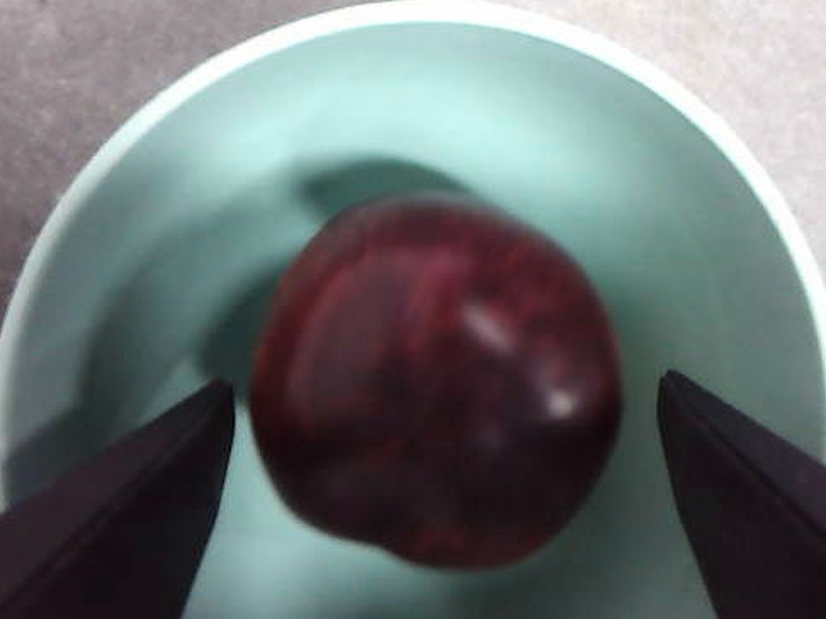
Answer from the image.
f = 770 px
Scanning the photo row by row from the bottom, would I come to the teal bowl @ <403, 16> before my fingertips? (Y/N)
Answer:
N
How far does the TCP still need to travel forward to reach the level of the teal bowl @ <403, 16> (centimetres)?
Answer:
about 1 cm
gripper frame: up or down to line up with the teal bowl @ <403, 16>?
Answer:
up
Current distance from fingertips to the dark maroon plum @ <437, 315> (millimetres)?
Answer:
about 22 mm
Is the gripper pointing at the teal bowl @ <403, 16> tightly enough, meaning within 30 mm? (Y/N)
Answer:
N
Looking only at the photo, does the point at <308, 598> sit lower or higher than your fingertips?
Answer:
lower
